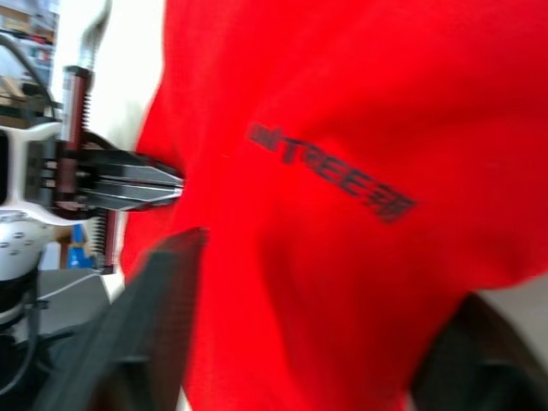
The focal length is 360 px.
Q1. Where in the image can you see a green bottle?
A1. Can't see any green bottle.

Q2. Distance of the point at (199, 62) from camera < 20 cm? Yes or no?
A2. Yes.

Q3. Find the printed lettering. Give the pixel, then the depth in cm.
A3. (329, 172), 9 cm

